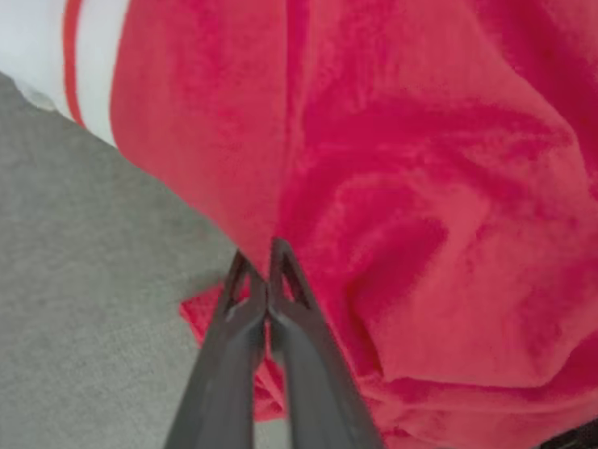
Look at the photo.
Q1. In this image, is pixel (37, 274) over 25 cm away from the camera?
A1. no

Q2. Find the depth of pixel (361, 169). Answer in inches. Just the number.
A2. 5.8

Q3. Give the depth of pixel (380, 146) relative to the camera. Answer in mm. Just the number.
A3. 151

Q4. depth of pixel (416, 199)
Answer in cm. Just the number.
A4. 15.1

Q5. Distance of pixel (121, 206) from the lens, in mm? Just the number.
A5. 143

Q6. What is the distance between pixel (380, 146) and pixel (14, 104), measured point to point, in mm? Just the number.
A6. 133

